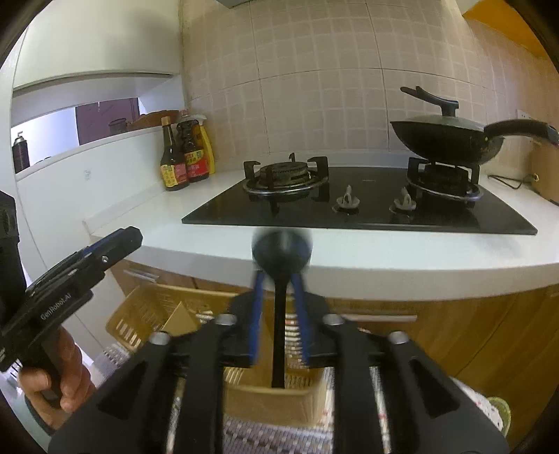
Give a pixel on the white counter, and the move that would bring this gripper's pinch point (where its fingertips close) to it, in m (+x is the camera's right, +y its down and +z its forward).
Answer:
(384, 258), offset (0.123, 0.000, 0.099)

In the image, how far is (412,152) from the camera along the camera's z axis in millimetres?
627

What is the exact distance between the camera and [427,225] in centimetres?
26.6

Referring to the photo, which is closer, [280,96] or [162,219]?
[162,219]

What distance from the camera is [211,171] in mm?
869

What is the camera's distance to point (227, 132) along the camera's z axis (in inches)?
31.92

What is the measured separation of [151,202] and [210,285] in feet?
1.446

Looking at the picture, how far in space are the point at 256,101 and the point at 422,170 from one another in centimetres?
62.7

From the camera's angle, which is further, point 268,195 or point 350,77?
point 350,77

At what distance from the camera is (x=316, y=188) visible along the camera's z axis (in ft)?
1.562

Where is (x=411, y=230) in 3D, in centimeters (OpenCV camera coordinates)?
(19.3, 0.5, 27.2)

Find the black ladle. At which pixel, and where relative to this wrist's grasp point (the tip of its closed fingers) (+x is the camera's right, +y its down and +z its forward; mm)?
(281, 265), offset (0, -15, -12)

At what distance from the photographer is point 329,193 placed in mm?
436

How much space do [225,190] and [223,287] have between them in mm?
338

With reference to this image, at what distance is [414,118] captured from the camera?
36.3cm

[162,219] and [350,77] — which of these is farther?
[350,77]

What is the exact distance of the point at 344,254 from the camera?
9.81 inches

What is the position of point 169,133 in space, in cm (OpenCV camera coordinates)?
(-38.7, -33.1, 63.6)

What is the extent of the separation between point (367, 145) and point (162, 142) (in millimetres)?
764
